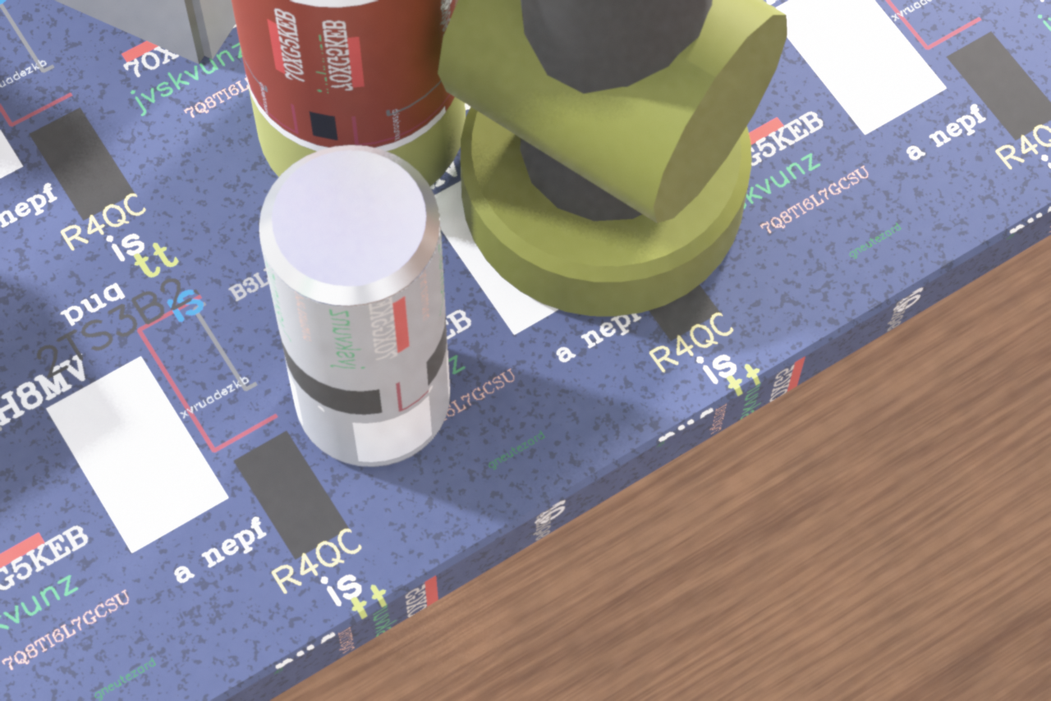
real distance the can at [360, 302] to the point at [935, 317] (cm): 125.1
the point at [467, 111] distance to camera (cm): 84.2
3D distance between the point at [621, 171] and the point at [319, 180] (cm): 9.9
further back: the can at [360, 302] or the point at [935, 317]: point at [935, 317]
